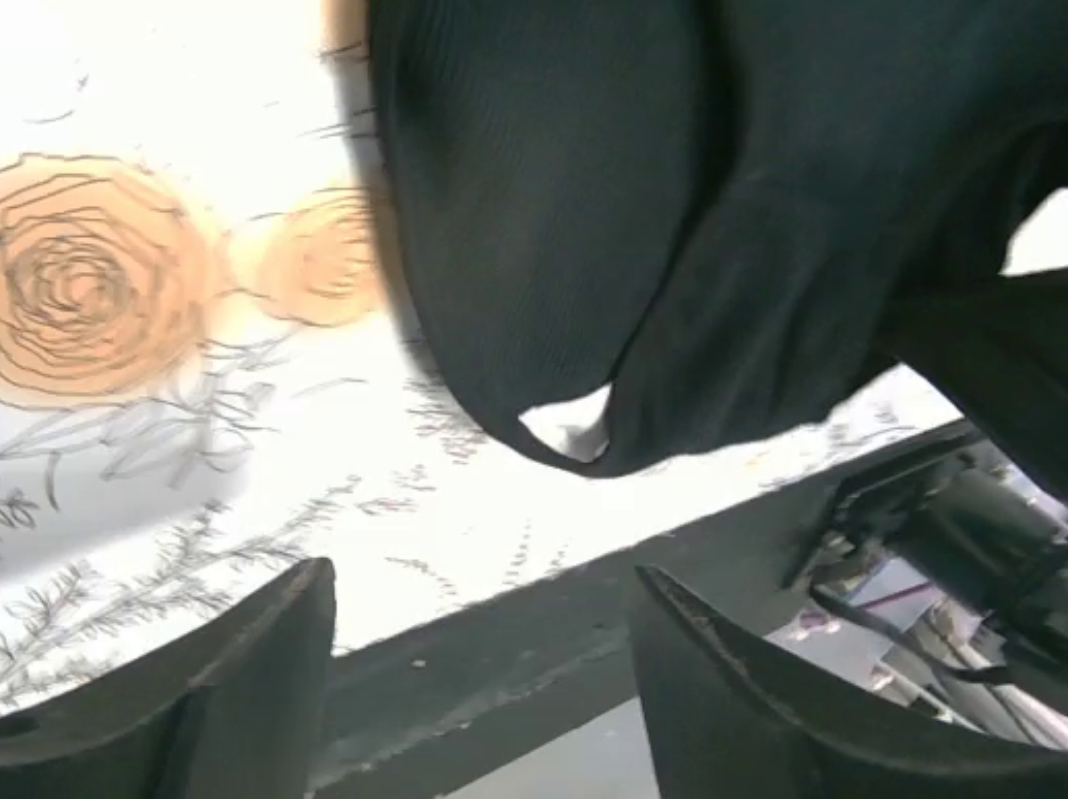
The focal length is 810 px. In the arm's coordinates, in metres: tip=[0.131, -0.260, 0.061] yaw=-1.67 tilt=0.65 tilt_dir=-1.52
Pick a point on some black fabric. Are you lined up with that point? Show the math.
Black fabric: at (674, 193)
Spot straight below the gripper: (363, 457)
Error right in the image ≈ 0.075 m
Error up in the image ≈ 0.042 m
Image right, in the arm's axes = (cos(yaw), sin(yaw)) = (cos(-1.67), sin(-1.67)) = (-0.099, -0.995)
Image up, in the arm's axes = (-sin(yaw), cos(yaw)) = (0.995, -0.099)
Move = error right × image right + error up × image up = 0.075 × (-0.099, -0.995) + 0.042 × (0.995, -0.099) = (0.034, -0.079) m
Goal = tip + move = (0.131, -0.260) + (0.034, -0.079) = (0.165, -0.339) m
Distance to move = √(0.034² + (-0.079)²) = 0.086 m
Lined up (within 0.02 m)? 0.086 ≥ 0.02, so no
